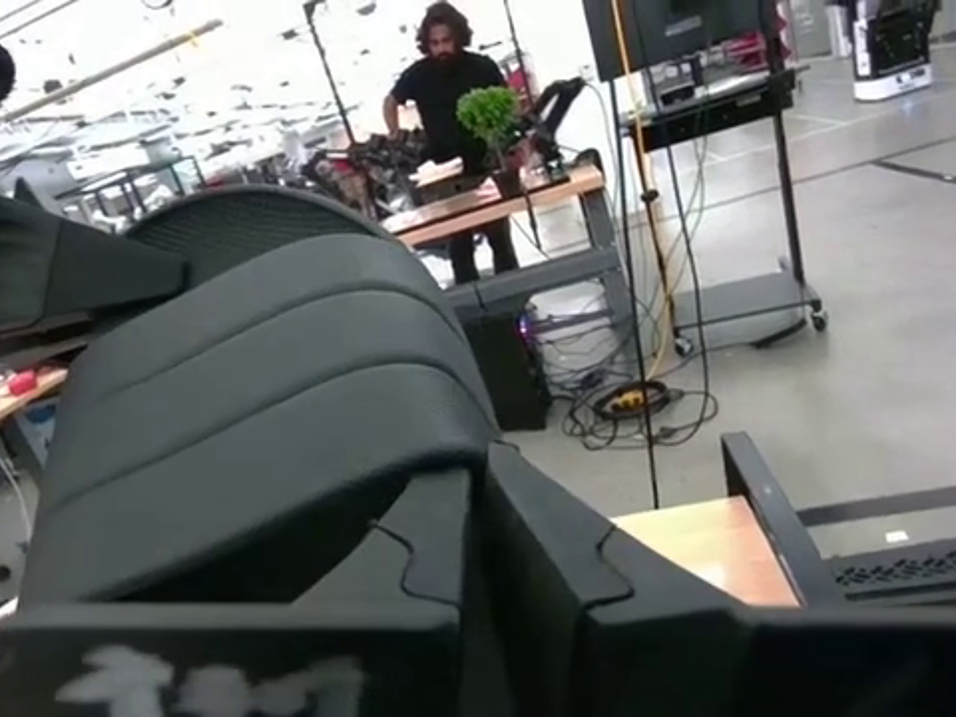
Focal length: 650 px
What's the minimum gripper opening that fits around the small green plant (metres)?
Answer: Around 0.20 m.
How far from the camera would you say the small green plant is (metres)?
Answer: Around 2.42 m.
